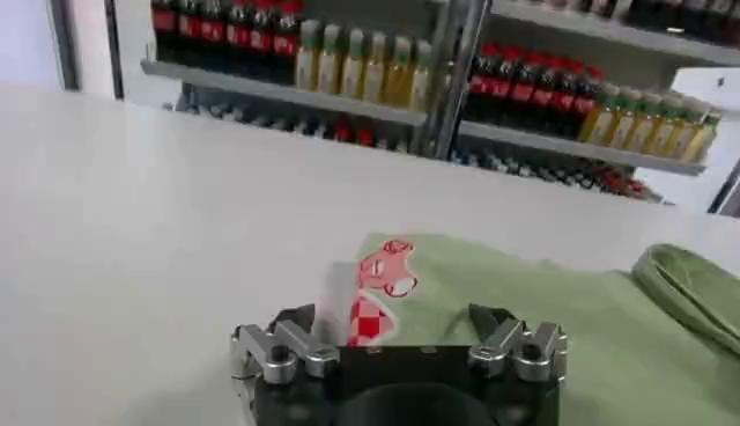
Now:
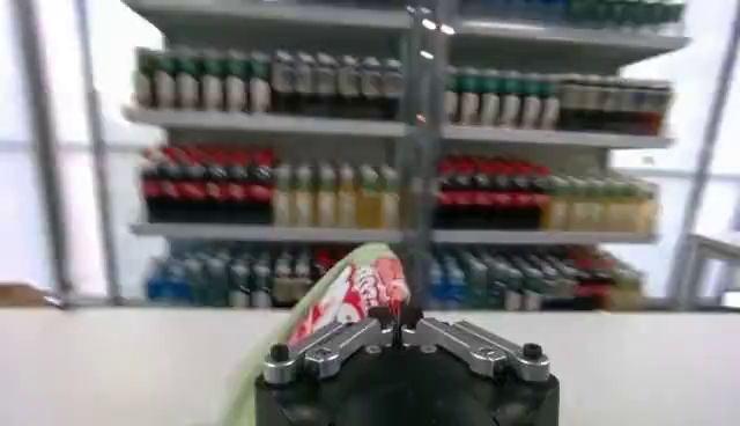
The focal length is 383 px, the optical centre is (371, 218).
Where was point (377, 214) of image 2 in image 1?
[404, 93]
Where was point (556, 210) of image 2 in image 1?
[599, 120]
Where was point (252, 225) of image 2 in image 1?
[271, 82]
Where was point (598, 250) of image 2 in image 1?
[630, 176]
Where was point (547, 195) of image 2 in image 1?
[593, 101]
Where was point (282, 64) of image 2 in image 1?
out of view
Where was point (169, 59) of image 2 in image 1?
out of view
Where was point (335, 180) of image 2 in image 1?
[365, 45]
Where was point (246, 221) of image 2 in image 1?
[264, 77]
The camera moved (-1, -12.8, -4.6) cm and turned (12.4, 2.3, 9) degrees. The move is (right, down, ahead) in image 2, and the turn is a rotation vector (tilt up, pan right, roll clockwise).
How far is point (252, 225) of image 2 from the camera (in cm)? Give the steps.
Match in image 1: (271, 82)
Lens distortion: small
With the camera's turn undone = (271, 82) rotated by (-12.4, -2.3, -9) degrees = (246, 186)
Parallax in y = 186 - 225 = -39 px
Pixels from centre = 186 - 218 = -32 px
Depth = (focal length · move down - pixels from centre · move ahead) / parallax = (383 · (-12.8) - (-32) · (-4.6)) / (-39) = (-4902.4 - 147.2) / (-39) = -5049.6 / (-39) = 129.5 cm
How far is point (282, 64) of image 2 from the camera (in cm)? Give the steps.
Match in image 1: out of view, so can't triangulate
Depth by eye ≈ 122.2 cm
